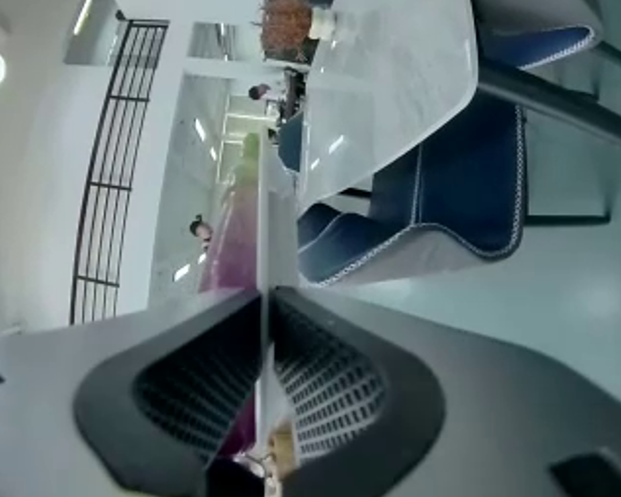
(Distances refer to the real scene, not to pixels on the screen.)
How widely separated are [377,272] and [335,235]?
298 millimetres

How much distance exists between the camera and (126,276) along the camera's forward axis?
12.897 ft

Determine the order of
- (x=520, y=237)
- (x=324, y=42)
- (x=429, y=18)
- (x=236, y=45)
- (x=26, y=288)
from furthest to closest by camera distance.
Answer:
1. (x=236, y=45)
2. (x=26, y=288)
3. (x=324, y=42)
4. (x=520, y=237)
5. (x=429, y=18)

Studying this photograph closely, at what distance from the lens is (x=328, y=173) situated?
2.737 feet

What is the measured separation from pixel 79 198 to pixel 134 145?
48.27 inches

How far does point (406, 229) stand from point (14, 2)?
23.447 ft

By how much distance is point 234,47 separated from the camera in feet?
20.027

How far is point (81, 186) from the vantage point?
3750 millimetres

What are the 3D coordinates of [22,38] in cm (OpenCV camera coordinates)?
(-531.1, -340.4, 293.6)

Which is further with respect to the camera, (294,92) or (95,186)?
(95,186)

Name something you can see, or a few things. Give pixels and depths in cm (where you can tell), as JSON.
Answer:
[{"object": "table", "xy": [404, 49], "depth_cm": 37.2}, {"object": "navy chair", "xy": [433, 196], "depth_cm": 85.1}, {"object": "eggplant", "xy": [232, 243]}]

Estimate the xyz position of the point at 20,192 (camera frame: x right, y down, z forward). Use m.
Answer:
(-4.689, -0.541, 3.502)

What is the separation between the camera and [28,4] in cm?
278.6

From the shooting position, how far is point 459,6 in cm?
23.8

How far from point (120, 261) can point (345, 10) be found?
4.422m

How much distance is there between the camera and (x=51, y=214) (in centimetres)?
369.5

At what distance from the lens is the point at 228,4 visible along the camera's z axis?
319.6 cm

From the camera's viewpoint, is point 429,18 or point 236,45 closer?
point 429,18
